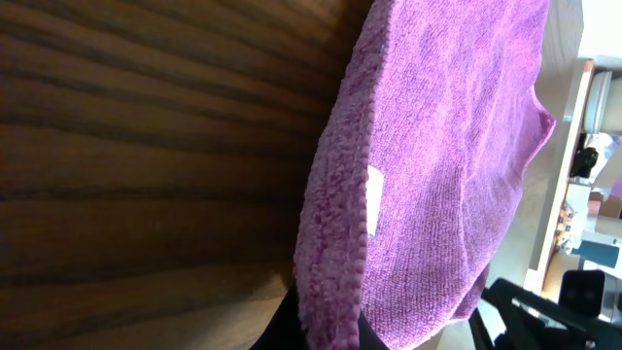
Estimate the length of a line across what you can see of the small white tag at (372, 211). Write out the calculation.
Actual span ≈ 2.8 cm
Edges: (371, 236), (376, 169)
Span in pixels = √((376 - 371)² + (236 - 169)²) = 67 px
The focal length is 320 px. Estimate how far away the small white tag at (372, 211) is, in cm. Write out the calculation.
Distance from the camera = focal length × actual span / span in pixels = 320 × 2.8 / 67 = 13.4 cm
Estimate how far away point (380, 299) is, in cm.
13.7
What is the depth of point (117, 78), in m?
0.060
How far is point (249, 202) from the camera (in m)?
0.090
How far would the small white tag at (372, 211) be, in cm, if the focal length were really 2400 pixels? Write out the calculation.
Distance from the camera = focal length × actual span / span in pixels = 2400 × 2.8 / 67 = 100.3 cm
